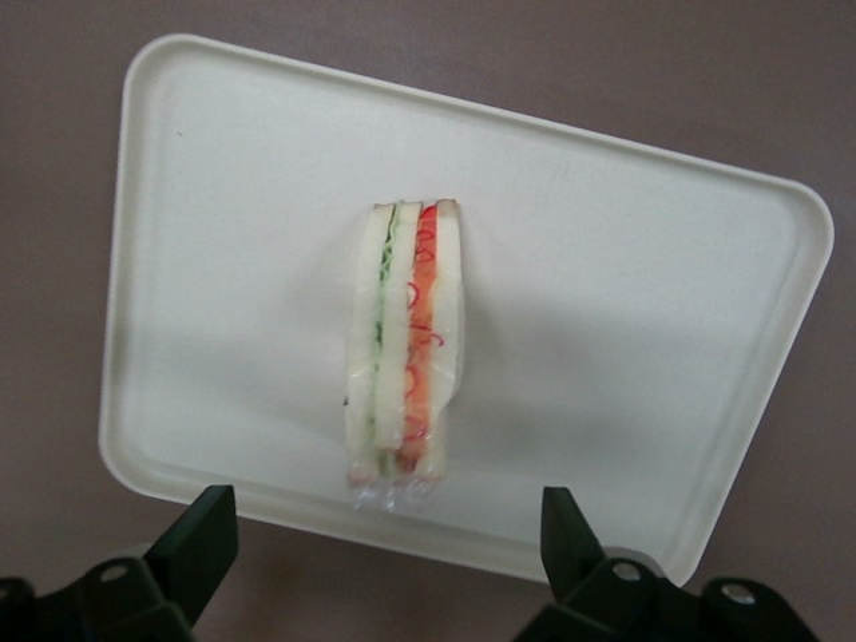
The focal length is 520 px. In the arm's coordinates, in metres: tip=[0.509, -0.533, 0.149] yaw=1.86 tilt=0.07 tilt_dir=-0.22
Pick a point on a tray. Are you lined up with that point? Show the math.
Tray: pixel (642, 335)
Where the gripper would land: (405, 428)
Offset right in the picture ≈ 0.129 m
Offset up in the picture ≈ 0.016 m
Picture right, in the arm's axes = (cos(yaw), sin(yaw)) = (cos(1.86), sin(1.86)) = (-0.285, 0.958)
Picture up, in the arm's axes = (-sin(yaw), cos(yaw)) = (-0.958, -0.285)
Move = offset right × picture right + offset up × picture up = 0.129 × (-0.285, 0.958) + 0.016 × (-0.958, -0.285) = (-0.052, 0.119) m
Target = tip + move = (0.509, -0.533) + (-0.052, 0.119) = (0.457, -0.414) m
Distance to move = √((-0.052)² + 0.119²) = 0.130 m
Lined up (within 0.02 m)? 0.130 ≥ 0.02, so no
